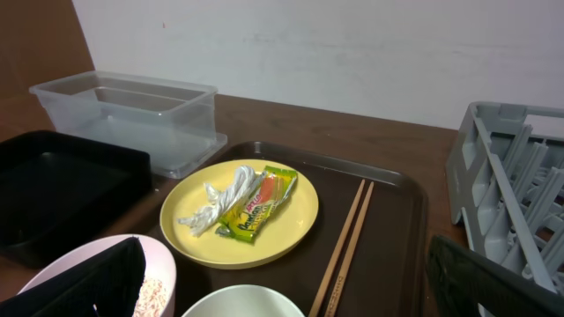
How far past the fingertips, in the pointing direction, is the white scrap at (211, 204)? 0.231 m forward.
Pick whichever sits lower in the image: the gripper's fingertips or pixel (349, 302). In the image, pixel (349, 302) appears lower than the gripper's fingertips.
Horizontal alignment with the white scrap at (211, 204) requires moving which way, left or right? Left, judging by the image.
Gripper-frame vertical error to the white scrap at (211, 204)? Shift 0.133 m down.
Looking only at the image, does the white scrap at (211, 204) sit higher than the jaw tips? Yes.
